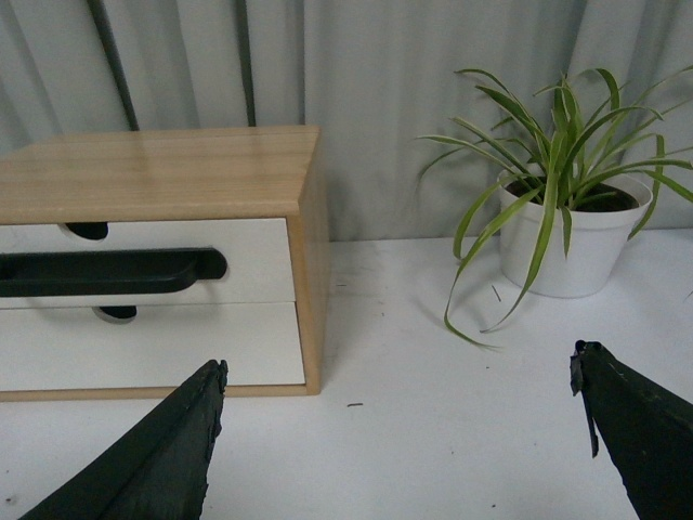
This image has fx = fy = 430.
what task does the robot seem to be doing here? probably opening or closing a drawer
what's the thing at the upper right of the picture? potted plant with long green leaves
Estimate the camera's range to the spot at x=146, y=122. No need to be exact. About 57 centimetres.
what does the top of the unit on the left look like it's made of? It looks like light-coloured wood.
What distance separates the spot at x=455, y=229 from the camera? No need to be exact. About 69 centimetres.
Camera distance of the drawer seen at x=255, y=252? No need to be exact. About 34 centimetres.
